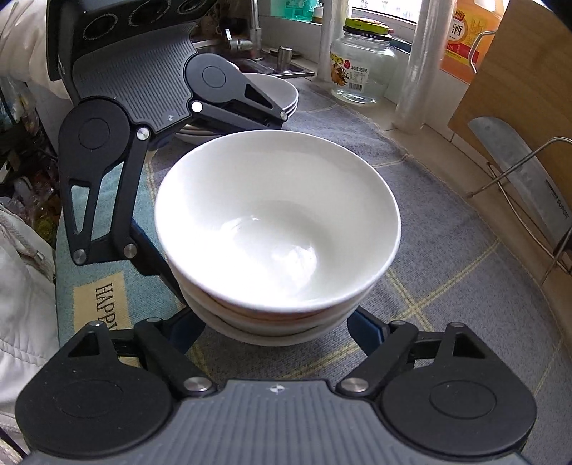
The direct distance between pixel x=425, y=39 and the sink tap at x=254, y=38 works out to 0.453 m.
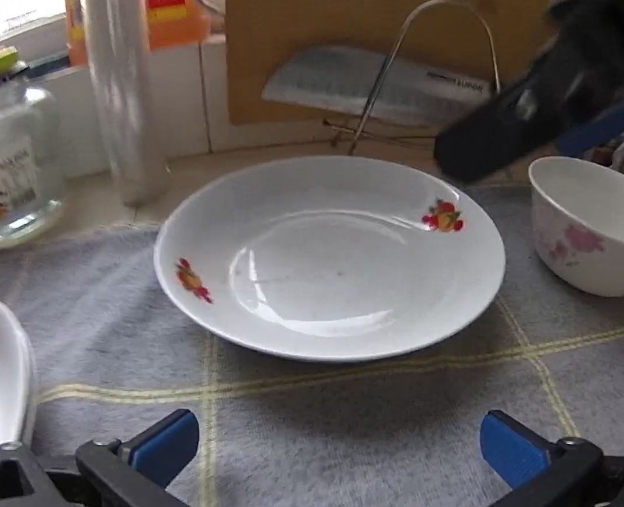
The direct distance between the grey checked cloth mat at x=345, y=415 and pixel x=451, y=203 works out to 0.148 m.
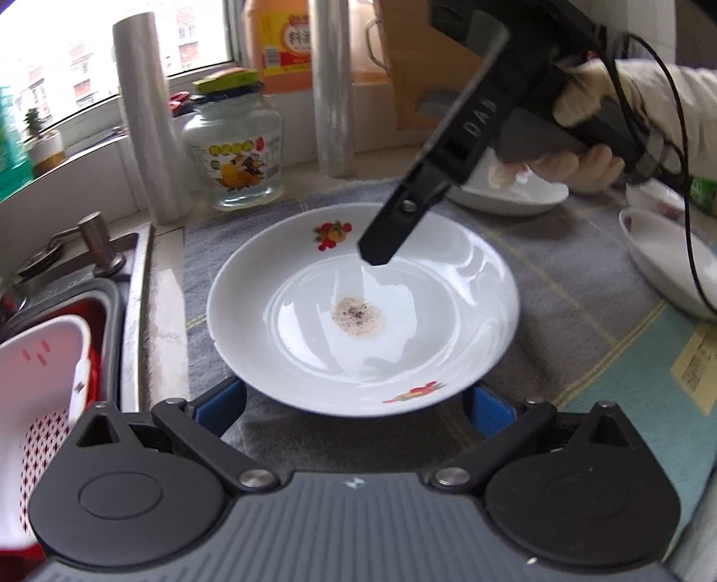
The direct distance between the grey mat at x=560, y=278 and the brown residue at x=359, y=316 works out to 0.177 m.
